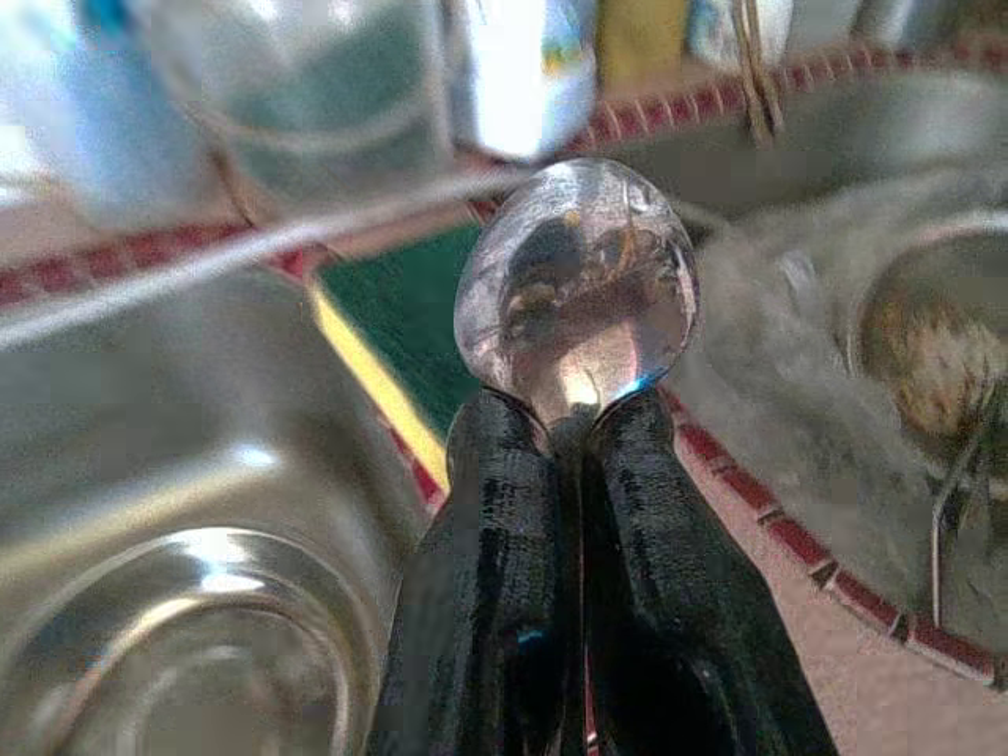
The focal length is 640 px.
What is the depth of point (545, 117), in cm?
31.6
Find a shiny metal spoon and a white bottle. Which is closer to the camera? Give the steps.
Shiny metal spoon: at (578, 298), depth ≈ 10.3 cm
White bottle: at (520, 54), depth ≈ 29.2 cm
Compare the depths: 10.3 < 29.2
Closer to the camera: shiny metal spoon
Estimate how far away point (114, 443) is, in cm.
31.8
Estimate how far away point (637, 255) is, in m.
0.104
